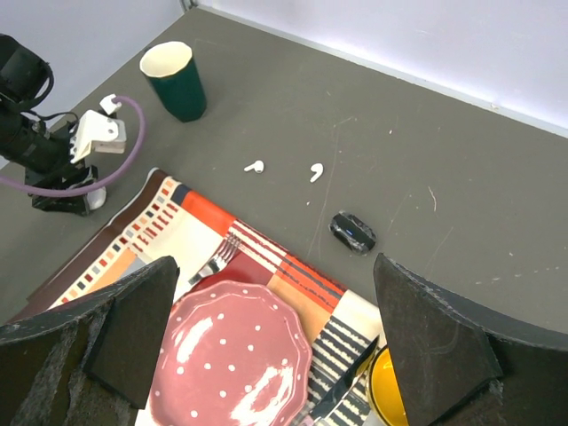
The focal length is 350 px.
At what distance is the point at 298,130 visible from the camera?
58.9cm

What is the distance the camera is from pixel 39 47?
626 millimetres

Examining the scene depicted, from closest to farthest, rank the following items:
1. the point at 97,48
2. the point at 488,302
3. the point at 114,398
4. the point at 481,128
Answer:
the point at 114,398 → the point at 488,302 → the point at 481,128 → the point at 97,48

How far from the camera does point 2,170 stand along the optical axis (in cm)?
62.5

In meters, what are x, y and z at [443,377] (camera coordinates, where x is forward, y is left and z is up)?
(0.087, -0.040, -0.041)

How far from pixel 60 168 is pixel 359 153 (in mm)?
429

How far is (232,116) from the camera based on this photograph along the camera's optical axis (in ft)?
2.040

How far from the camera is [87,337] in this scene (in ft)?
0.261

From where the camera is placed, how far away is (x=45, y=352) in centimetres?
6.5

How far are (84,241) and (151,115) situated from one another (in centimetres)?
26.1

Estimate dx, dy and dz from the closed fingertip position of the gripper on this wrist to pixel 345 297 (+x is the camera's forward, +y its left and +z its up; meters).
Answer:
(0.283, -0.081, -0.082)

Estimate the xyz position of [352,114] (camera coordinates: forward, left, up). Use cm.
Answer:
(59.5, -11.8, 17.4)

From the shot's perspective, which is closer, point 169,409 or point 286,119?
point 169,409

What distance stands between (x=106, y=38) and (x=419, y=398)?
0.853m

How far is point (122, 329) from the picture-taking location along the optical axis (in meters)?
0.097

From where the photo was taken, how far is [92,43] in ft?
2.298

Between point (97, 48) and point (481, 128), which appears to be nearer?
point (481, 128)

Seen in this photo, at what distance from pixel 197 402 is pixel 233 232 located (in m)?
0.217

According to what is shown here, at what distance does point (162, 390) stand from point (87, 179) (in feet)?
0.951

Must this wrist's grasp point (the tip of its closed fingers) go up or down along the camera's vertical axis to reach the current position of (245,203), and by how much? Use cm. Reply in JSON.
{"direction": "up", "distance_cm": 3.9}

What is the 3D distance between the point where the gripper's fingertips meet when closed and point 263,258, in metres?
0.329

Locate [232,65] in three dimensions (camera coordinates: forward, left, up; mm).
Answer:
(691, 103, 300)

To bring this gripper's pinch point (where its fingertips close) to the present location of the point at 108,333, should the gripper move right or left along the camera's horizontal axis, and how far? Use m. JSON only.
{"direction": "left", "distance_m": 0.042}

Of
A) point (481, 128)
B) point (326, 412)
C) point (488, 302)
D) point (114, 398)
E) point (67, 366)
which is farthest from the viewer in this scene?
point (481, 128)

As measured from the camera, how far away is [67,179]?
1.540 ft

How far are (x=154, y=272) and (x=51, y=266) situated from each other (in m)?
0.502
